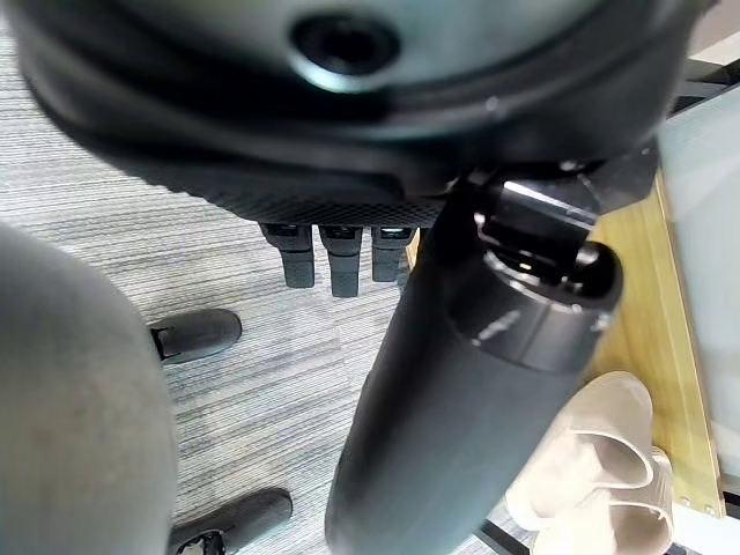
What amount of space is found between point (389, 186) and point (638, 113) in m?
0.039

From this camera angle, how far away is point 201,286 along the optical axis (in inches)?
20.37

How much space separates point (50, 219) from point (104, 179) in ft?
0.266

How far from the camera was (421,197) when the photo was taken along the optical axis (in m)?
0.067

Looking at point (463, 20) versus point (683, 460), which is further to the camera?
point (683, 460)

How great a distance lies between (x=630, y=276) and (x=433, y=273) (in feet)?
1.645

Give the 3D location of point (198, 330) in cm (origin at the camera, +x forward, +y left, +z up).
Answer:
(47.5, 25.5, -5.3)

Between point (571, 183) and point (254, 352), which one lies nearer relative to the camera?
point (571, 183)

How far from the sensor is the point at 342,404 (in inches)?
24.05

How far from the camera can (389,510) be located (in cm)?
8.5

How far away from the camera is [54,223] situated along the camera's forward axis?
0.447 meters

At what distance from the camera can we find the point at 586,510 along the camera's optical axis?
1.289 ft

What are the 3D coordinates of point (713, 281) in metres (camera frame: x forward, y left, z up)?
(0.423, -0.397, 0.012)

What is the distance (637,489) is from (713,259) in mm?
289

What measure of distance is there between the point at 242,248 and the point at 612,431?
542mm

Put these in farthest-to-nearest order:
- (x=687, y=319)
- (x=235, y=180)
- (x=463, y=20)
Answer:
(x=687, y=319), (x=235, y=180), (x=463, y=20)

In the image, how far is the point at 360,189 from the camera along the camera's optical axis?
0.064 m

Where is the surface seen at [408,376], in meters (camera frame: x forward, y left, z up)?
(0.072, -0.005, -0.018)

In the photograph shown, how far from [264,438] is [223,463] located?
6.4 cm

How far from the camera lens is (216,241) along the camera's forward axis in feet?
1.724

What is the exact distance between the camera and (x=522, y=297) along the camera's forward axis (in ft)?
0.179

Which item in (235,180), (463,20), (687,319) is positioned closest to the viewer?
(463,20)
